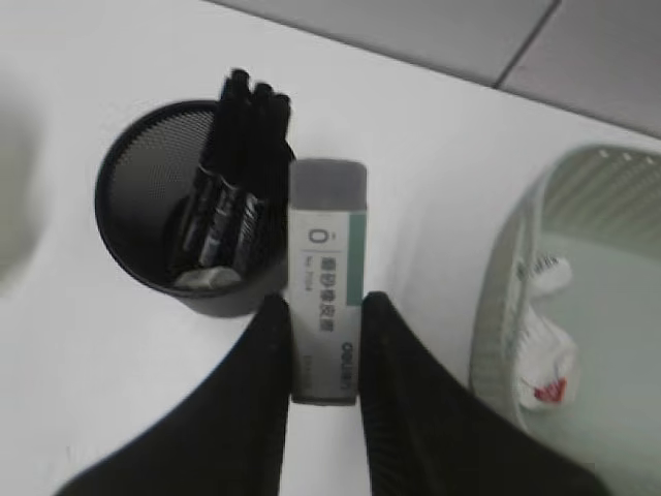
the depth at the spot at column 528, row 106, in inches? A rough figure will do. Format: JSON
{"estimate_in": 14}
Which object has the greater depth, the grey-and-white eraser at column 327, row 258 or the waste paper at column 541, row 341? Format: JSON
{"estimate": "waste paper"}
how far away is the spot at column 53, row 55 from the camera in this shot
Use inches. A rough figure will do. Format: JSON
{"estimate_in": 12}
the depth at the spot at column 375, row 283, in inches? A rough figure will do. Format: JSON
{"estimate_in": 12}
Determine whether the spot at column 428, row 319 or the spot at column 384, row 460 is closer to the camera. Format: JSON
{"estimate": "spot at column 384, row 460"}
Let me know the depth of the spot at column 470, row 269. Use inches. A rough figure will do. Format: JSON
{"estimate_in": 12}
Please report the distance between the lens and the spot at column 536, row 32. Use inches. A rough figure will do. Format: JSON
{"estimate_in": 13}
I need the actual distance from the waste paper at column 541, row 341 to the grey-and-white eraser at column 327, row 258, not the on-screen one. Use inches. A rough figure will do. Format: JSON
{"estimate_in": 6}
